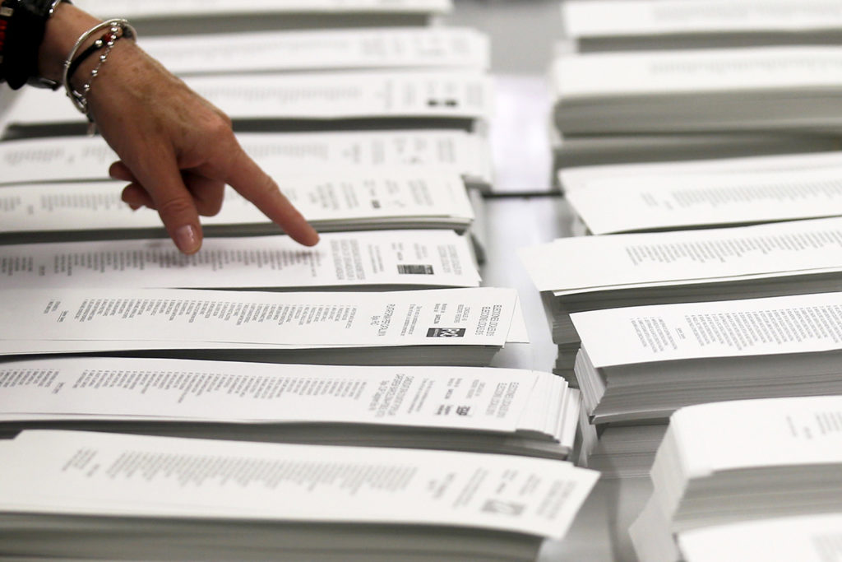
Checking pixel (x=361, y=41) against the beaded silver bracelet near (x=100, y=43), the one with less depth is the beaded silver bracelet near (x=100, y=43).
Checking pixel (x=330, y=424) against the stack of ballot paper near (x=321, y=49), the one with less depth is pixel (x=330, y=424).
The camera is separated from pixel (x=87, y=240) by 79.9 centimeters.
The distance of the beaded silver bracelet near (x=100, y=43) from the stack of ballot paper near (x=321, y=49) is about 26.7 centimeters.
Going straight from pixel (x=361, y=41) to pixel (x=330, y=424) covers 45.6 centimeters.
Measured point to point, pixel (x=357, y=254) and pixel (x=87, y=240) are 16.2 centimeters apart.
